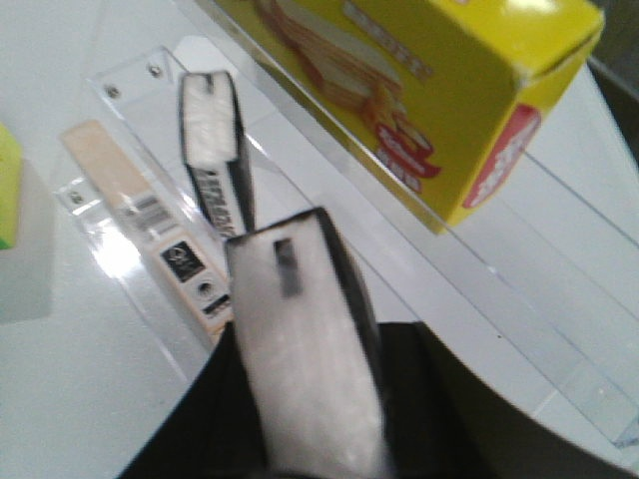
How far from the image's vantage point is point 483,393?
3.49 inches

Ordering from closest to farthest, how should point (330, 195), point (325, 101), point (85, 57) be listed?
point (325, 101) < point (330, 195) < point (85, 57)

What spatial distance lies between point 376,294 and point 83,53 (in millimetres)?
339

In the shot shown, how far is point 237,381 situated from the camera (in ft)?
0.318

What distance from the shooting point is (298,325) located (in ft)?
0.296

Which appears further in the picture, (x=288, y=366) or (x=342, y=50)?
(x=342, y=50)

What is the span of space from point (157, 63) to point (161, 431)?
0.285m

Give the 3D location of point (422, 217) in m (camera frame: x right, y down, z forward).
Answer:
(0.045, -0.005, 0.206)

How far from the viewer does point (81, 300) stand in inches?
13.19

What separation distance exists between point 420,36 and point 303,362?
108 mm

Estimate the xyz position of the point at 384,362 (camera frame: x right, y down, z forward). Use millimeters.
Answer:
(13, 26, 96)

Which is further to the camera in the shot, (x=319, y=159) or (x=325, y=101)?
(x=319, y=159)

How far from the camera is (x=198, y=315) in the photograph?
0.810 feet

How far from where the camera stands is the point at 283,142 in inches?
16.45

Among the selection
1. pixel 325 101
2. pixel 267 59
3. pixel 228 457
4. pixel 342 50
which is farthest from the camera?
pixel 267 59

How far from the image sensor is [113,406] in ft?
0.998

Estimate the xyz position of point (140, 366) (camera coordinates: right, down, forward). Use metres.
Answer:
(-0.113, 0.089, 0.317)

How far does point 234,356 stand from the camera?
103 millimetres

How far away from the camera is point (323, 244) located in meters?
0.096

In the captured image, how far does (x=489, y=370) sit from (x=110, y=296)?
0.262m

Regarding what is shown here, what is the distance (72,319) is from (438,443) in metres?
0.307

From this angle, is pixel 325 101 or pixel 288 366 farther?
pixel 325 101

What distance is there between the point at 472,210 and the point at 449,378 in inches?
5.07
